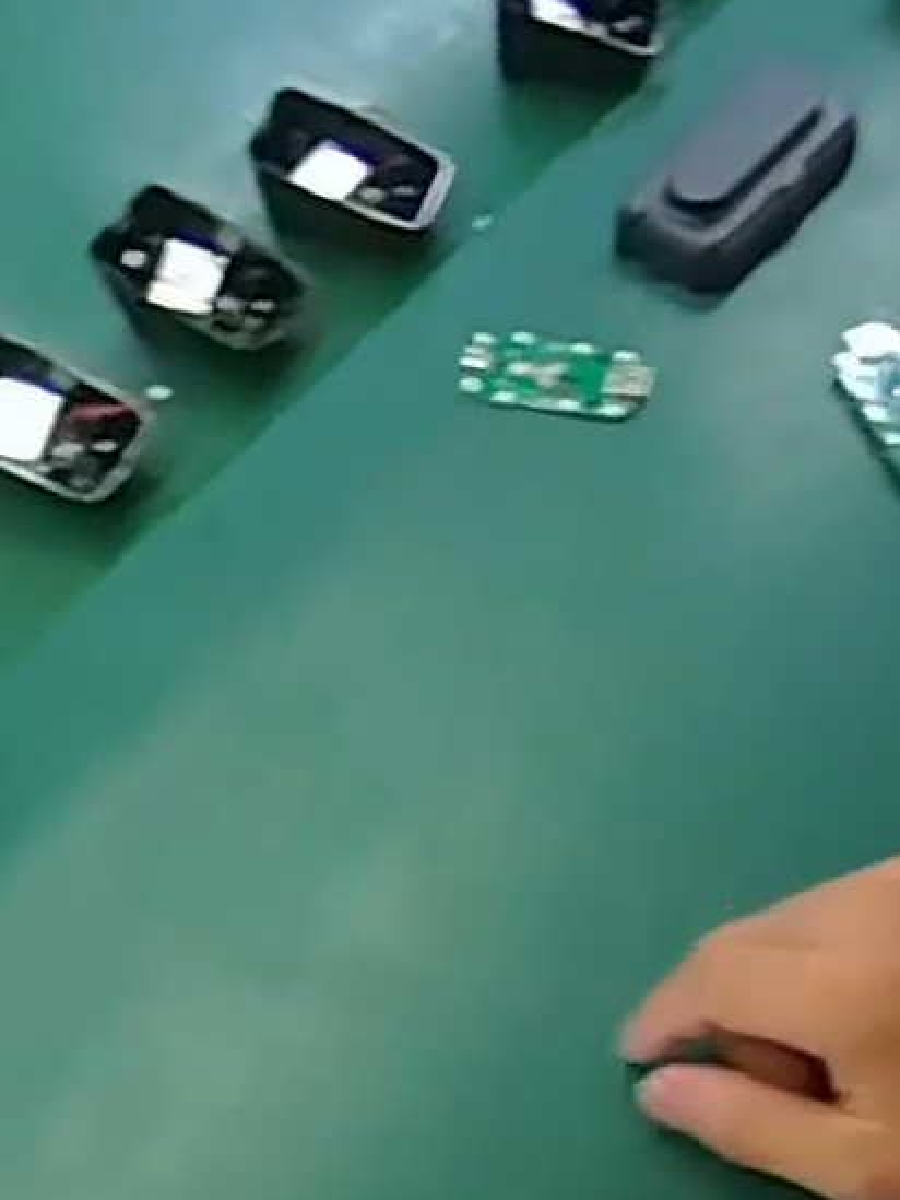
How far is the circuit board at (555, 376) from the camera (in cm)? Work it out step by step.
Edge pixels: (458, 360), (653, 388)
True size ≈ 7.0 cm
Apparent size = √((653 − 458)² + (388 − 360)²) = 197 px
Focal length ≈ 1550 px
Distance = focal length × true size / apparent size = 1550 × 7.0 / 197 = 55.1 cm
